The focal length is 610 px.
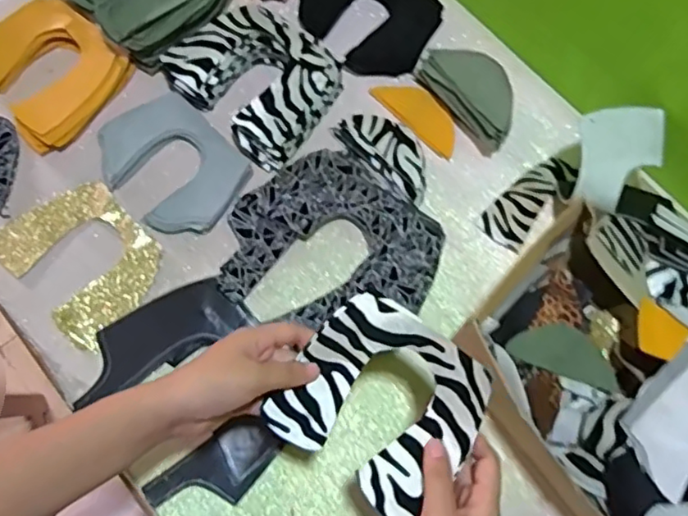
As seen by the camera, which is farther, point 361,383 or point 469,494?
point 361,383

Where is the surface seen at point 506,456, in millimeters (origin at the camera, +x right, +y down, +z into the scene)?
(152, 186, 583)

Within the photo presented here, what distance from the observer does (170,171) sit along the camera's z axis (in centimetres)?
65.4

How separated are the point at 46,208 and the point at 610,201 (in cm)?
54.1

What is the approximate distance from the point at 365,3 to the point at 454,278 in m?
0.342

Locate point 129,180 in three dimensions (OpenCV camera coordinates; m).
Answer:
(-0.222, -0.081, 0.626)

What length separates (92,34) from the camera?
2.131 feet

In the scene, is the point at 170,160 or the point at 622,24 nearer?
the point at 622,24

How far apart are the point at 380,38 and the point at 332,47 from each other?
5.5 cm

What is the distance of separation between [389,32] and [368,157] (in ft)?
0.501

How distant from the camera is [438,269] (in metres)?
0.621

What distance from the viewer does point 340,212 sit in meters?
0.609

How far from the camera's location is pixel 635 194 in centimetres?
61.4

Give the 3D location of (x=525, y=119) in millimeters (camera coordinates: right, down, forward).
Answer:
(200, -153, 688)

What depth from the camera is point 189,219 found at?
0.607m

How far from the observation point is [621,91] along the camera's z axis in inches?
24.54

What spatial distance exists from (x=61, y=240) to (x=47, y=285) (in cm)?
4.7

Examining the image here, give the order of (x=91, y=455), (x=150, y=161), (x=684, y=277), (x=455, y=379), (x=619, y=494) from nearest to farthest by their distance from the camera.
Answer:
(x=91, y=455)
(x=455, y=379)
(x=619, y=494)
(x=684, y=277)
(x=150, y=161)

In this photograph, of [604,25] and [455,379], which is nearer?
[455,379]

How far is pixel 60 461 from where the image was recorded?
0.377 metres

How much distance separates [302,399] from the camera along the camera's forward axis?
1.479 feet

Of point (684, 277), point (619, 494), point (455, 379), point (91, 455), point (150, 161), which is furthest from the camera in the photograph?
point (150, 161)

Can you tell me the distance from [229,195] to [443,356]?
283 millimetres
